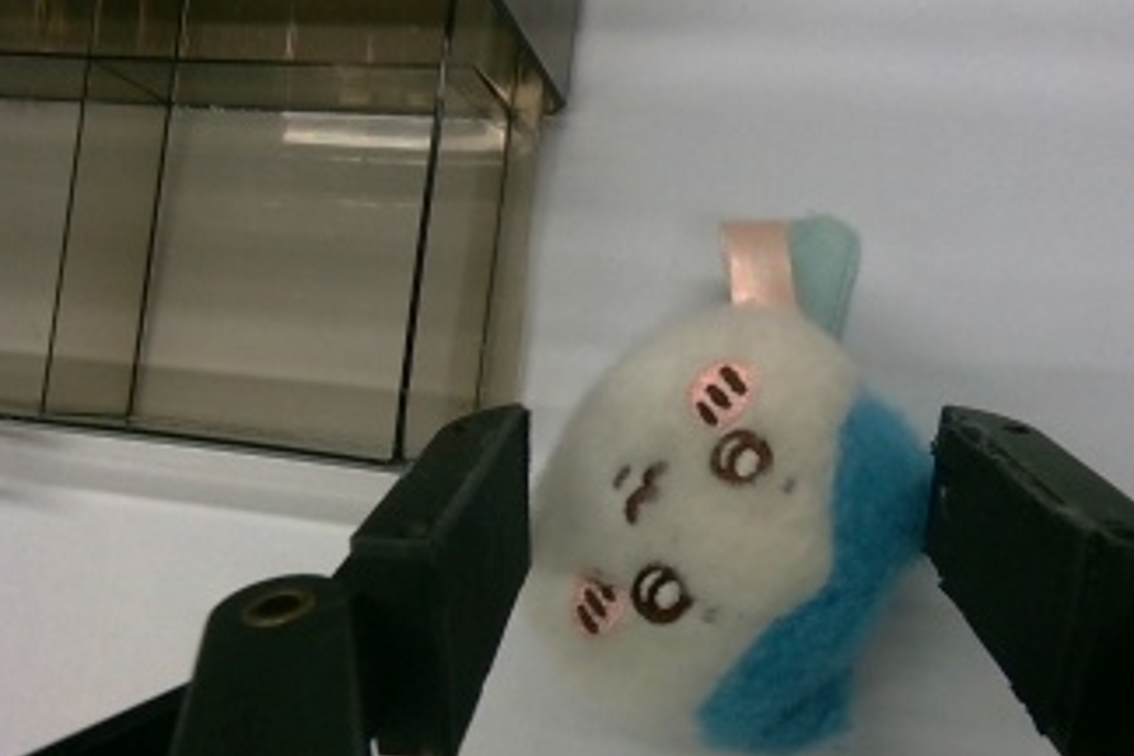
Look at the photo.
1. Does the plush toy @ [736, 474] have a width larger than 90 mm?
No
